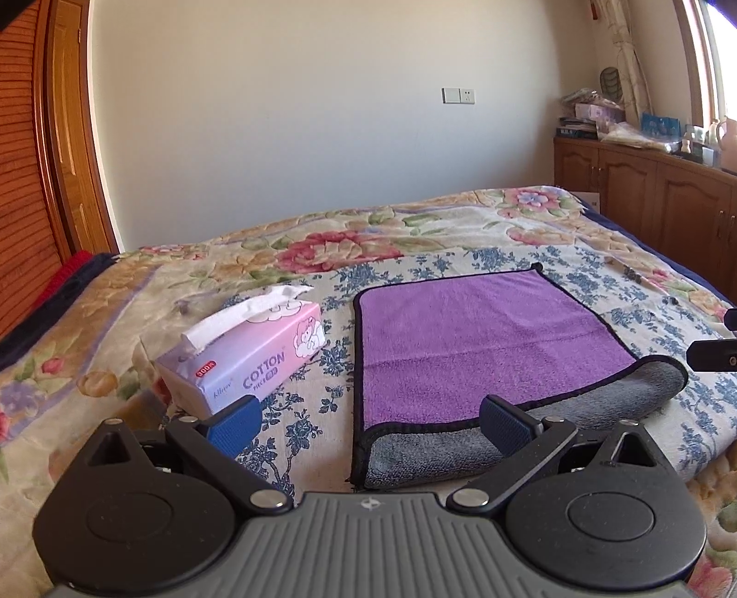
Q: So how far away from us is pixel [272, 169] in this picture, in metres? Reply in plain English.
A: Measured from the camera, pixel [272, 169] is 1.482 metres away.
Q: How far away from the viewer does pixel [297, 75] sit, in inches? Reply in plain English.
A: Pixel [297, 75] is at a depth of 50.0 inches.
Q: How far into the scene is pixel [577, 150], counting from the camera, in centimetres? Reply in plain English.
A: Pixel [577, 150] lies at roughly 136.9 centimetres from the camera.
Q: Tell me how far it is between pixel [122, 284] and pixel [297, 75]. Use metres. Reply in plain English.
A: The real-world distance between pixel [122, 284] and pixel [297, 75] is approximately 1.272 metres.
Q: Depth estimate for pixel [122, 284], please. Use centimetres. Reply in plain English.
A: Pixel [122, 284] is at a depth of 59.0 centimetres.
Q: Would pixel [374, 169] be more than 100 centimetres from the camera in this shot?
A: Yes.
